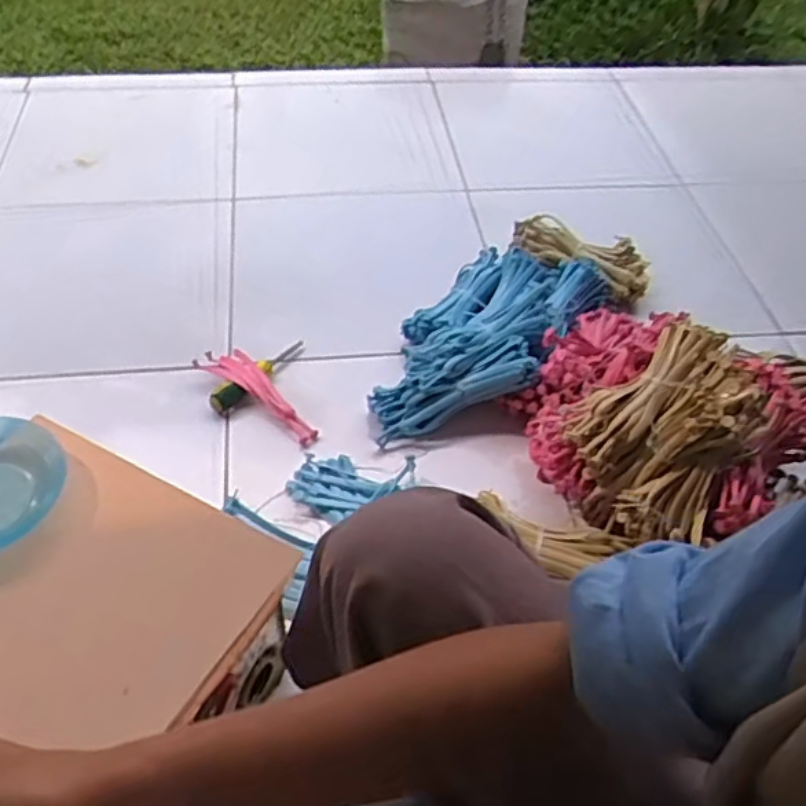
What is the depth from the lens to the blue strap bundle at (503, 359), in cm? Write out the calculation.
Opposite edges: (379, 446), (587, 259)
Actual size parallel to the image plane ≈ 36.8 cm
Size in pixels = √((587 − 379)² + (446 − 259)²) = 280 px
Focal length ≈ 800 px
Distance = focal length × actual size ÷ size in pixels = 800 × 36.8 ÷ 280 = 105.1 cm
